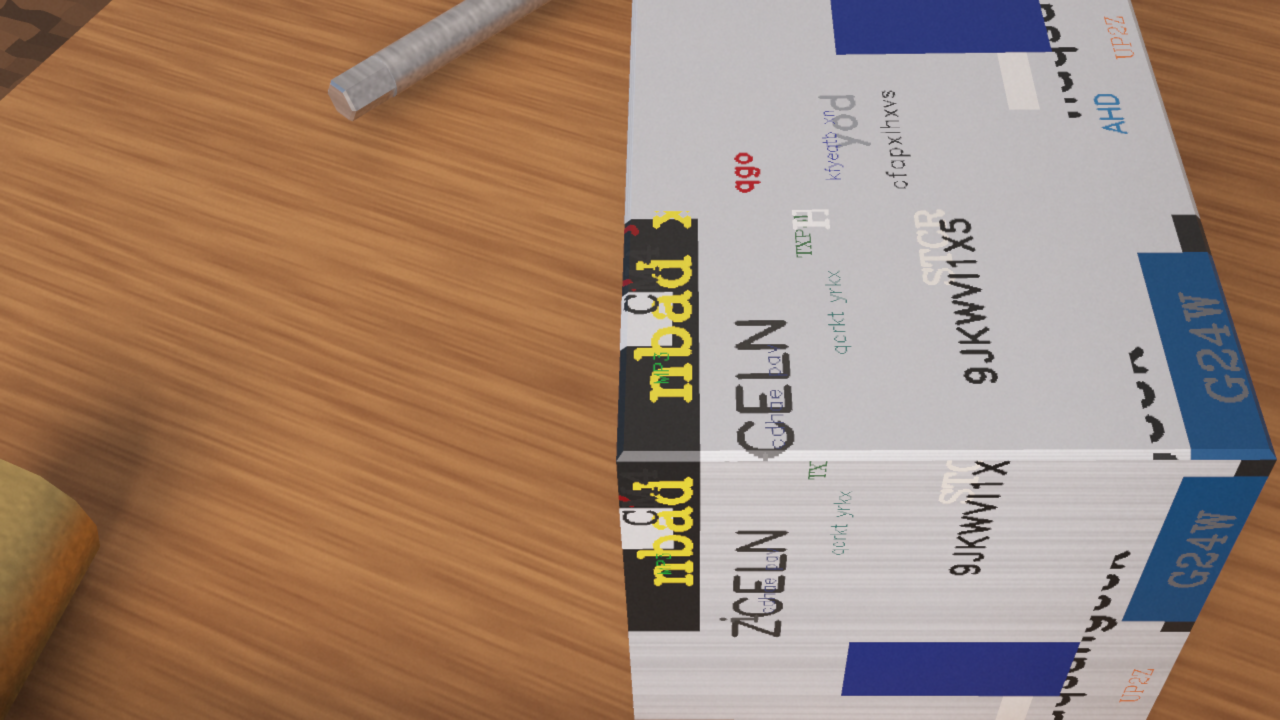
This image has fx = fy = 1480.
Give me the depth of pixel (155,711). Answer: 20.5 cm
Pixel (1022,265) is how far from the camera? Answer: 17.1 cm
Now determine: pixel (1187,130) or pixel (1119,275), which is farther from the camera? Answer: pixel (1187,130)
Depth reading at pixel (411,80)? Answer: 27.7 cm
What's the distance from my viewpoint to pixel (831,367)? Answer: 16.3 cm
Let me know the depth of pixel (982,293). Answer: 16.9 cm
